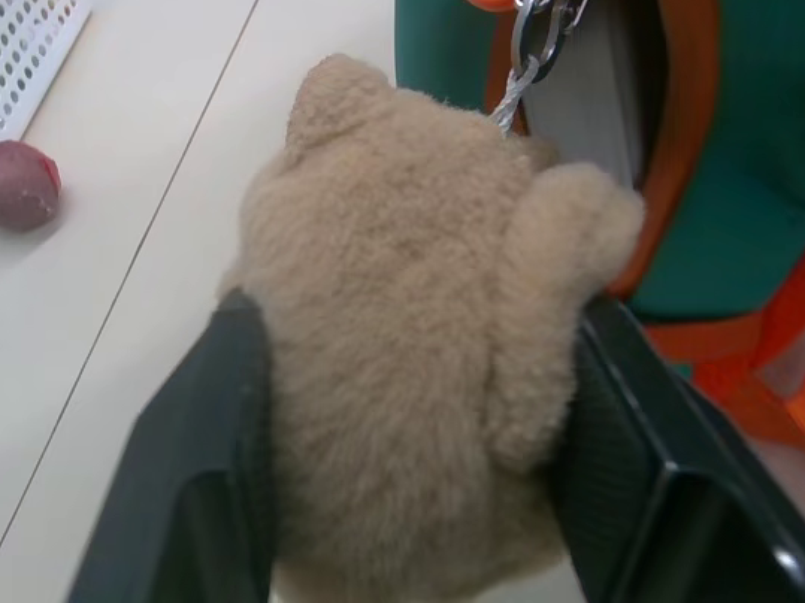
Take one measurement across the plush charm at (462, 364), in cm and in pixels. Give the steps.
Physical span ≈ 3.8 cm
Edges: (263, 316), (573, 392)
Span in pixels = √((573 − 263)² + (392 − 316)²) = 319 px
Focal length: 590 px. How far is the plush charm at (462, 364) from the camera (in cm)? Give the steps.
Distance from the camera = focal length × physical span / span in pixels = 590 × 3.8 / 319 = 7.0 cm
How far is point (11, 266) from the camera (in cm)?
39.2
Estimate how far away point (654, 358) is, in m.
0.063
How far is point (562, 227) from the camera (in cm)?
7.2
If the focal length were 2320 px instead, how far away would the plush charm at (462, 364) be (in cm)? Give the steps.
Distance from the camera = focal length × physical span / span in pixels = 2320 × 3.8 / 319 = 27.6 cm
